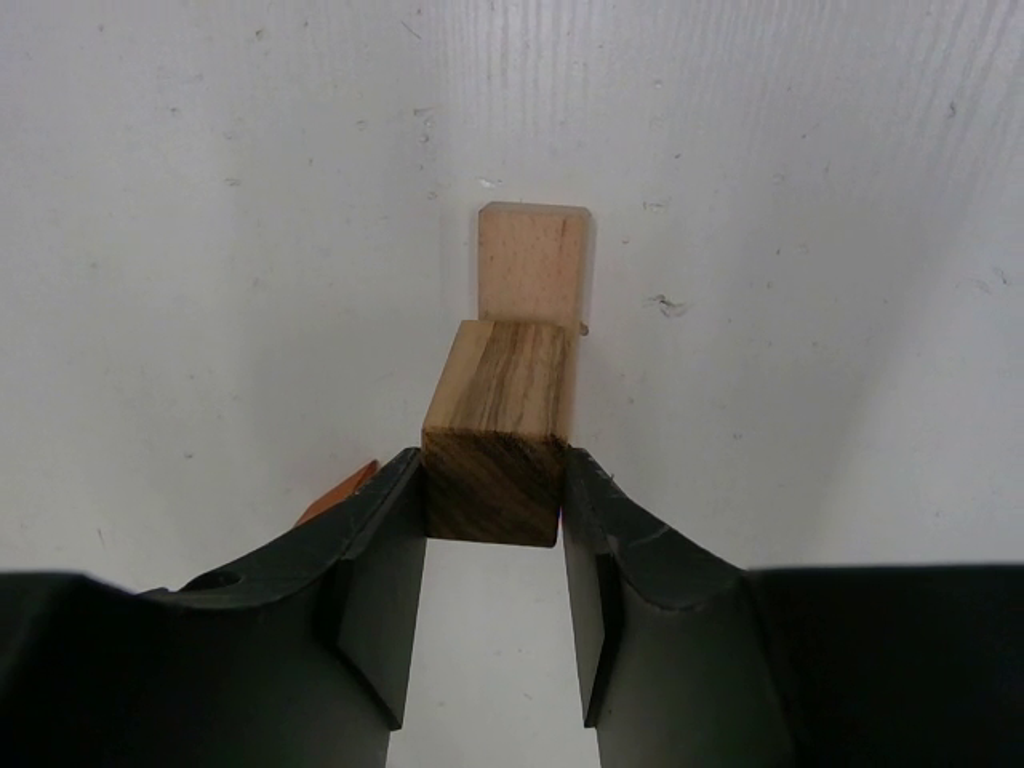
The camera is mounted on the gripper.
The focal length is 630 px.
Operator: Estimate the placed wood block at <496, 428>'s real width, not how big it looks in the image.
1. 0.7 cm
2. 1.5 cm
3. 3.0 cm
4. 0.4 cm
Robot: 3
